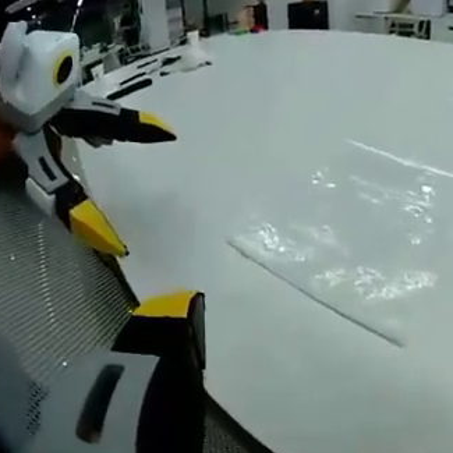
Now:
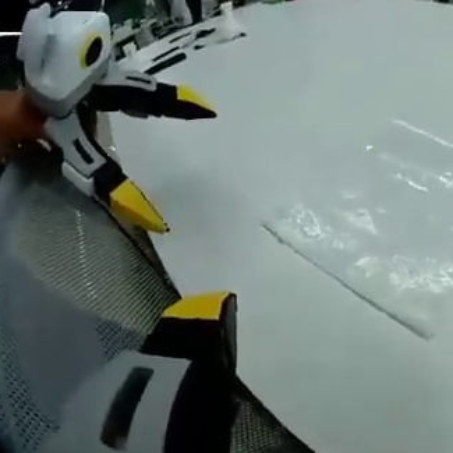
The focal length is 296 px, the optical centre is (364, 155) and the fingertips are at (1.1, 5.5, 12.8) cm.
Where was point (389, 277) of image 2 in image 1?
[354, 287]
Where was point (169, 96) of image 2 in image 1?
[132, 120]
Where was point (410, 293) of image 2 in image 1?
[377, 302]
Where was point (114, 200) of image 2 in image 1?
[74, 217]
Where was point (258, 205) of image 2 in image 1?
[220, 223]
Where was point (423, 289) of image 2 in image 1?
[389, 297]
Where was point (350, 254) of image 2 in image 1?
[314, 266]
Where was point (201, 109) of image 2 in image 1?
[163, 132]
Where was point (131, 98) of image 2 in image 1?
[95, 124]
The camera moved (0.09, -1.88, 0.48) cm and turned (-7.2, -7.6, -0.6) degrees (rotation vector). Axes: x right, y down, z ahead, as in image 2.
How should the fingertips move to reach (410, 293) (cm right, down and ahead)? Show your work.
Same point in image 1: (377, 302)
Lens distortion: noticeable, but triangulation still works here
With the camera's turn undone = (377, 302) rotated by (7.2, 7.6, 0.6) degrees = (414, 260)
Parallax in y = 260 - 293 = -33 px
Pixels from centre = 260 - 155 = 105 px
Depth = (focal length * move down - pixels from centre * move ahead) / parallax = (296 * (-1.88) - 105 * 0.48) / (-33) = (-556.48 - 50.4) / (-33) = -606.88 / (-33) = 18.4 cm
Right of the camera ~ 3.1 cm
Down from the camera ~ 9.4 cm
From the fingertips = (right, down, depth) - fingertips = (3.1, 9.4, 18.4) - (1.1, 5.5, 12.8) = (2.0, 3.9, 5.6) cm
Between the fingers? no
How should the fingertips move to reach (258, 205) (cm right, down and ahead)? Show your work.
Same point in image 1: (220, 223)
Lens distortion: too large to triangulate
Estimated depth ~ 26.4 cm
Right of the camera ~ -10.0 cm
Down from the camera ~ 4.7 cm
From the fingertips = (right, down, depth) - fingertips = (-10.0, 4.7, 26.4) - (1.1, 5.5, 12.8) = (-11.1, -0.8, 13.6) cm
Between the fingers? no
